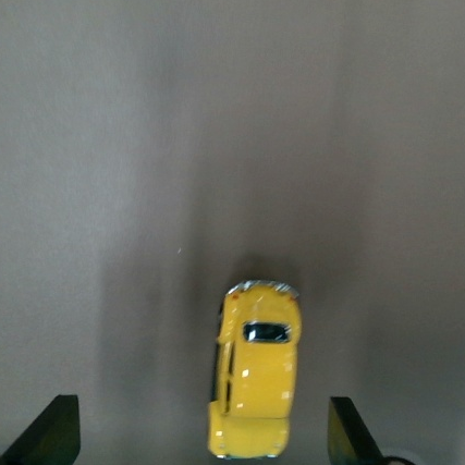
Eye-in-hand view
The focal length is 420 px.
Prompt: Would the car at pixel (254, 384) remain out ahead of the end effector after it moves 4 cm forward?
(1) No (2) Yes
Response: 2

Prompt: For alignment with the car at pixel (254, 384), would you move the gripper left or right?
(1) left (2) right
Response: 2

